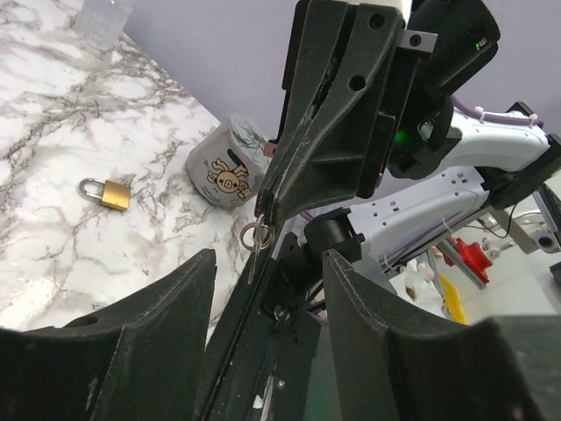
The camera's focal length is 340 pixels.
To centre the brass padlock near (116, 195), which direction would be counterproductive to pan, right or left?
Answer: right
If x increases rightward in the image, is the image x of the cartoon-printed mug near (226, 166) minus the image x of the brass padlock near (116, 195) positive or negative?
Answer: positive
